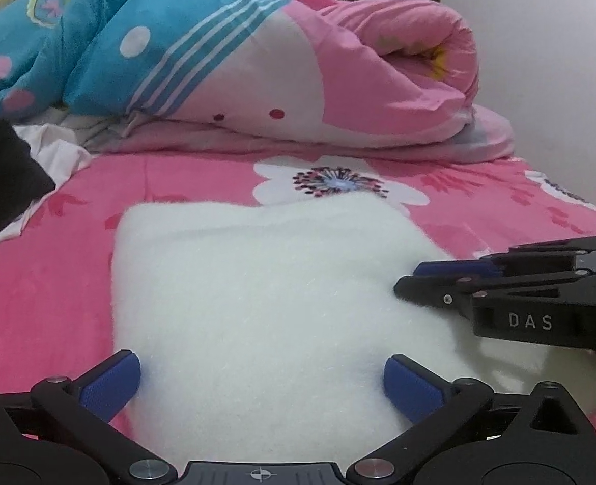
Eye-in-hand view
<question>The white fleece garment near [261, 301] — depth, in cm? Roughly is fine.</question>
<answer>18</answer>
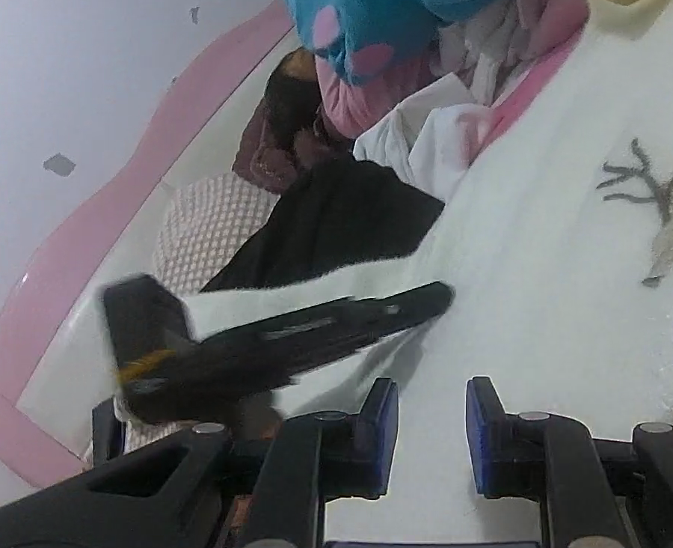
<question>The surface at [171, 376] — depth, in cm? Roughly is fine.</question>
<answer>28</answer>
